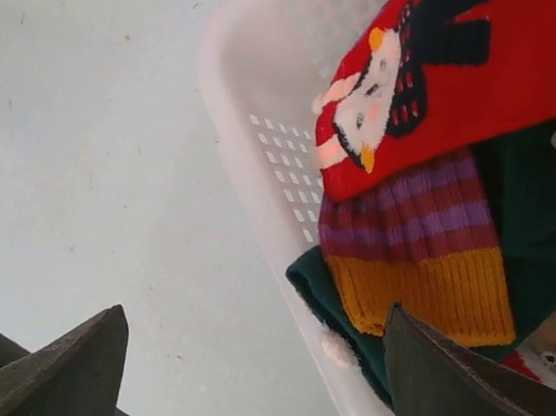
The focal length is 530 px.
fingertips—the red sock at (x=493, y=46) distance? 0.125 m, roughly.
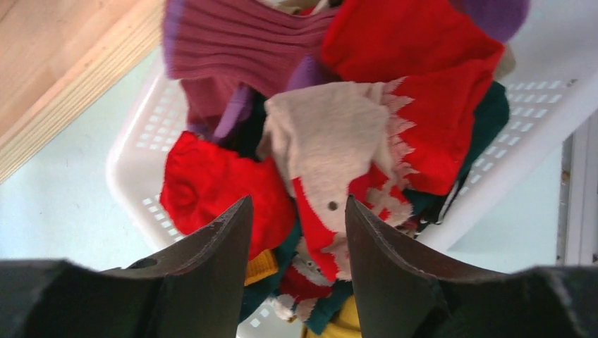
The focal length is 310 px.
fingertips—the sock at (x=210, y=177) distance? 0.107 m, roughly.
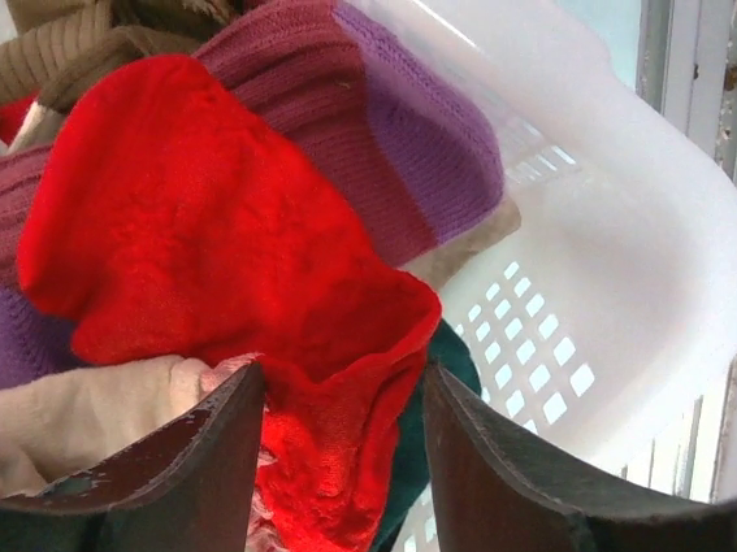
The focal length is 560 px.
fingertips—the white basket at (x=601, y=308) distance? 0.070 m, roughly.
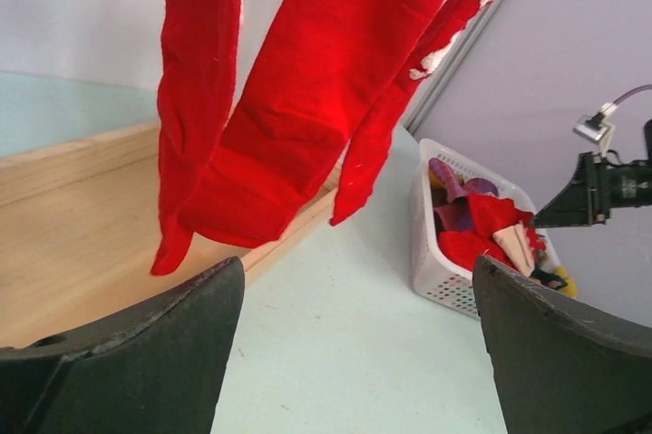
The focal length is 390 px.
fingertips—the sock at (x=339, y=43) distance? 0.124 m, roughly.
